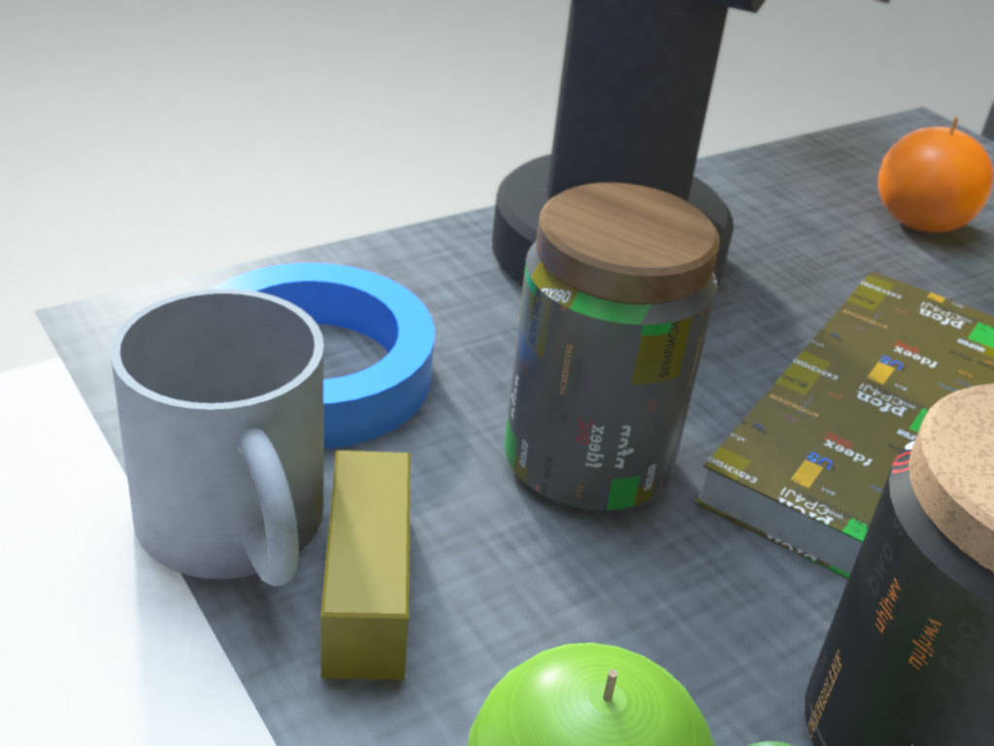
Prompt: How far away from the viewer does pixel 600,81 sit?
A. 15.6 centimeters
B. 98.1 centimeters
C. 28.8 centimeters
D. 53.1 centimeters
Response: D

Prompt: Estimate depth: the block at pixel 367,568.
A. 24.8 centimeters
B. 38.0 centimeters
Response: B

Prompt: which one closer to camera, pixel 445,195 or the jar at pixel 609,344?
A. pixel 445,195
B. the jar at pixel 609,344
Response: B

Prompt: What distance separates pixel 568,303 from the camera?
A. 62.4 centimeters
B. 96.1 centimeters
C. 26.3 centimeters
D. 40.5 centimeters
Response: D

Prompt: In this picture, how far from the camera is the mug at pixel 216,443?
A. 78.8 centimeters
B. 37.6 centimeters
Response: B

